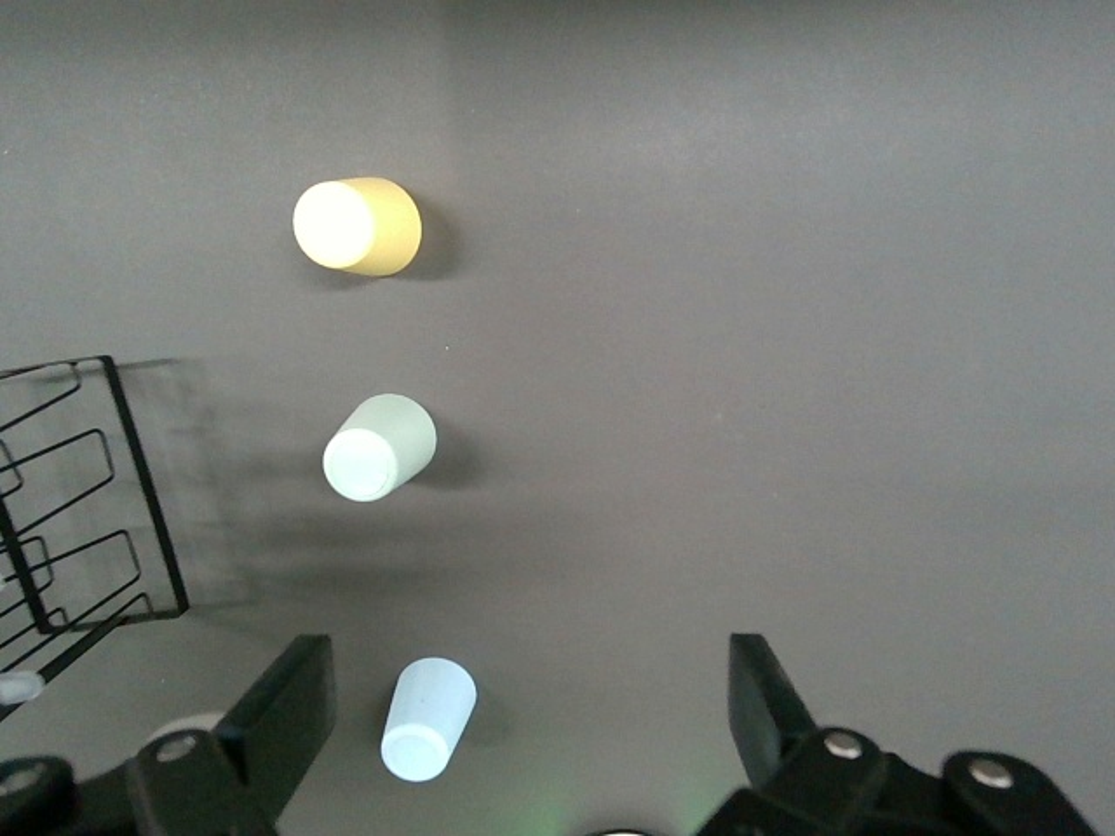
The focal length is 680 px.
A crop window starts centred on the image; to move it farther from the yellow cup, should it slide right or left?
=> right
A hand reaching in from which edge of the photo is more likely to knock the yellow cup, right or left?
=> left
